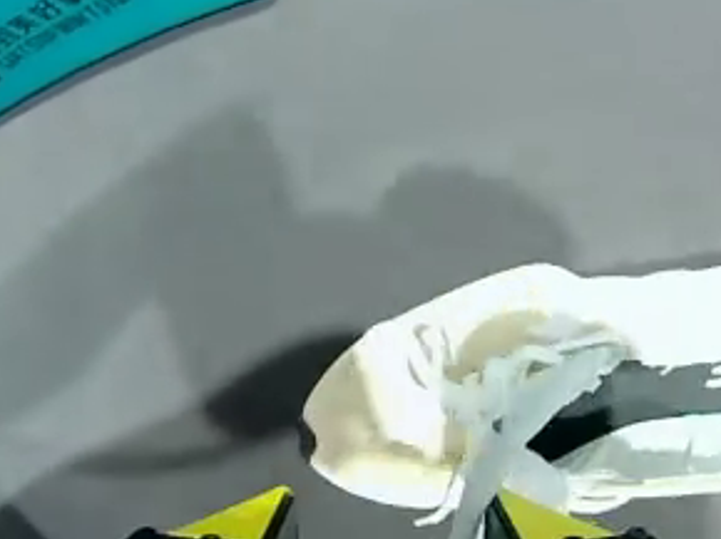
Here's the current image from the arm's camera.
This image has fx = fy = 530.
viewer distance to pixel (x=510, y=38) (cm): 27.6
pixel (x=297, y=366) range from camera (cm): 29.2
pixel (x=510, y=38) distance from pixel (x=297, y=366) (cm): 22.5
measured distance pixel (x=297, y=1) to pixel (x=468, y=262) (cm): 20.6
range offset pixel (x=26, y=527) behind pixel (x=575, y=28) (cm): 8.0
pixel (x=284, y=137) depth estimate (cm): 30.7
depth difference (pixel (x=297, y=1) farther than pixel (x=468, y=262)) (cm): 4.5
